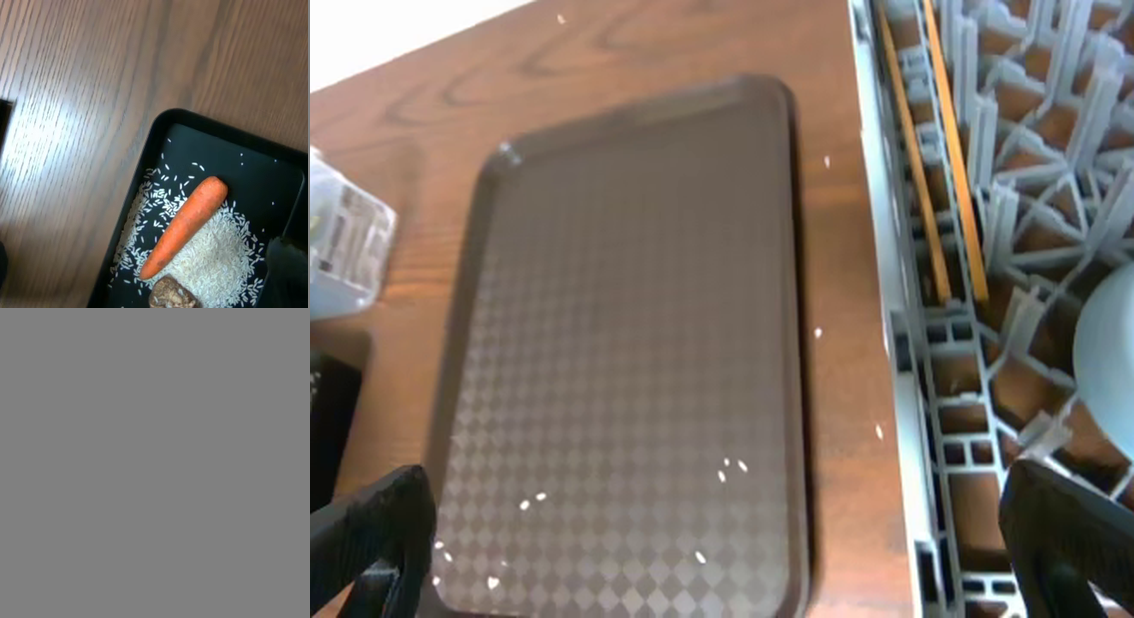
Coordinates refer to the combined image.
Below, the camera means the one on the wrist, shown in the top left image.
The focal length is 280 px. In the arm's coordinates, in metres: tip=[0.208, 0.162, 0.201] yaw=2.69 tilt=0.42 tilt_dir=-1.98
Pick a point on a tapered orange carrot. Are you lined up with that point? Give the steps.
Tapered orange carrot: pixel (185, 224)
Where the gripper would land: (138, 179)
Gap right in the image ≈ 0.049 m
Gap up in the image ≈ -0.043 m
Image right, in the arm's axes = (cos(yaw), sin(yaw)) = (cos(2.69), sin(2.69)) = (-0.900, 0.436)
Image up, in the arm's axes = (-sin(yaw), cos(yaw)) = (-0.436, -0.900)
Move = gap right × image right + gap up × image up = 0.049 × (-0.900, 0.436) + (-0.043) × (-0.436, -0.900) = (-0.025, 0.060) m
Goal = tip + move = (0.208, 0.162) + (-0.025, 0.060) = (0.183, 0.222) m
Length of the move = √((-0.025)² + 0.060²) = 0.065 m
Lined up (within 0.02 m)? 0.065 ≥ 0.02, so no
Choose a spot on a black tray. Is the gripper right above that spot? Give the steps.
Black tray: pixel (289, 171)
Where the gripper would land: (138, 179)
Gap right in the image ≈ 0.162 m
Gap up in the image ≈ 0.011 m
Image right, in the arm's axes = (cos(yaw), sin(yaw)) = (cos(2.69), sin(2.69)) = (-0.900, 0.436)
Image up, in the arm's axes = (-sin(yaw), cos(yaw)) = (-0.436, -0.900)
Move = gap right × image right + gap up × image up = 0.162 × (-0.900, 0.436) + 0.011 × (-0.436, -0.900) = (-0.151, 0.061) m
Goal = tip + move = (0.208, 0.162) + (-0.151, 0.061) = (0.057, 0.223) m
Length of the move = √((-0.151)² + 0.061²) = 0.163 m
Lined up (within 0.02 m)? 0.163 ≥ 0.02, so no
